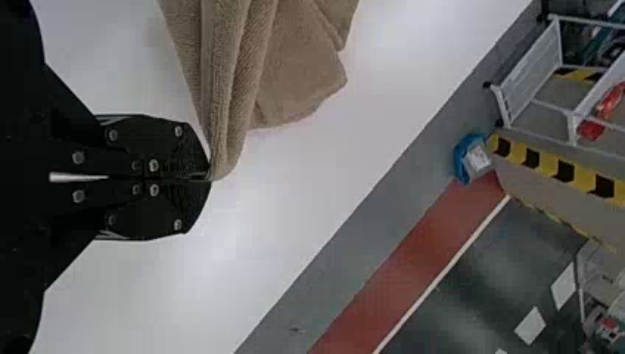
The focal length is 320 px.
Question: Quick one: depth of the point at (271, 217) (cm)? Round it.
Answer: 44 centimetres

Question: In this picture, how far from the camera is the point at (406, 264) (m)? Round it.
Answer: 2.36 metres

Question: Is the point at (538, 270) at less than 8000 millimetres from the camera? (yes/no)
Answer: Yes

